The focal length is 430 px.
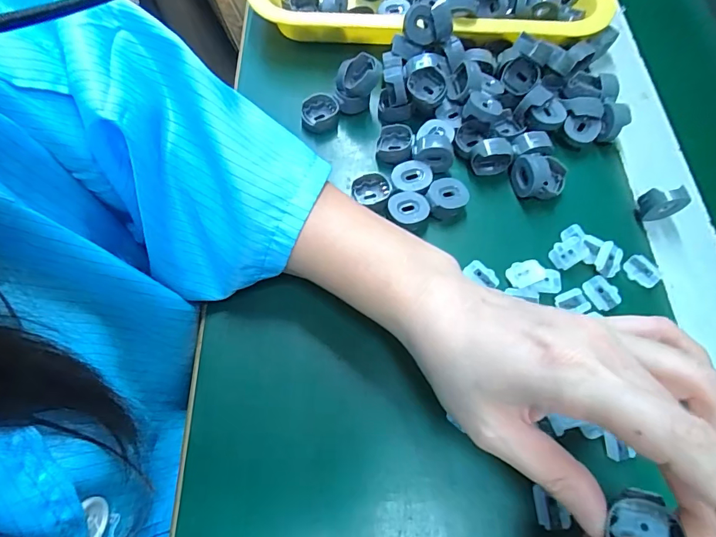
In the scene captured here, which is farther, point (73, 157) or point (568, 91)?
point (568, 91)

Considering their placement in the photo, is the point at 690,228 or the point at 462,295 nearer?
the point at 462,295

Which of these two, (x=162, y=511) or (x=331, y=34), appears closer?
(x=162, y=511)

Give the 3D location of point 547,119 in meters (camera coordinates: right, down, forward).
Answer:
(0.141, -0.111, 0.317)

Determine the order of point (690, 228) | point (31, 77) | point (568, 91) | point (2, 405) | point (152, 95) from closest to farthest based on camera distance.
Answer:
point (2, 405) → point (31, 77) → point (152, 95) → point (690, 228) → point (568, 91)

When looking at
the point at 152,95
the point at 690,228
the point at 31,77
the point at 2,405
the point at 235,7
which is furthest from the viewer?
the point at 235,7

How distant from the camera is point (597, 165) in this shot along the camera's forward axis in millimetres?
323

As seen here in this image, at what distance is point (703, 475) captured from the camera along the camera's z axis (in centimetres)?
12.0

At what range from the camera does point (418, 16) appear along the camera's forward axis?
1.022 ft

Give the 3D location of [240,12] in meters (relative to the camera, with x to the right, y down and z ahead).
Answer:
(-0.119, -0.259, 0.431)

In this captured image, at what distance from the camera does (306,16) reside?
335mm

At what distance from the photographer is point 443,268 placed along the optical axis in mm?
211

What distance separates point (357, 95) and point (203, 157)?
14.3cm

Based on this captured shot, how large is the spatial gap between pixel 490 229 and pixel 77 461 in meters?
0.272

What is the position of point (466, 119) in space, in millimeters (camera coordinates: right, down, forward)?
(79, -109, 312)

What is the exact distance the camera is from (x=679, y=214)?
301 mm

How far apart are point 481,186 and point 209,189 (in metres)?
0.194

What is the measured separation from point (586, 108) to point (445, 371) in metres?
0.248

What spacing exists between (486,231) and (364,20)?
190mm

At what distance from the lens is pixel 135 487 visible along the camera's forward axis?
0.206m

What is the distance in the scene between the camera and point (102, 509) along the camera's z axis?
0.186 metres

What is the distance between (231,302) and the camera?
269 mm

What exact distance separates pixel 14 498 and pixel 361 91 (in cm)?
30.1
